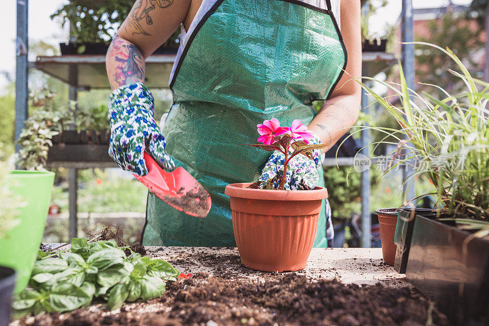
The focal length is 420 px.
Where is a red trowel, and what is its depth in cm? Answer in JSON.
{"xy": [176, 188], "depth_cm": 73.4}
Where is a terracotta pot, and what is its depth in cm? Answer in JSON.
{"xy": [274, 225], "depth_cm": 68.1}
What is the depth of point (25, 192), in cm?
48.6
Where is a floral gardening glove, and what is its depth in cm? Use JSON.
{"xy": [135, 129], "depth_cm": 73.4}
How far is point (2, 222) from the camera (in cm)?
45.1
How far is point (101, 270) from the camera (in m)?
0.57
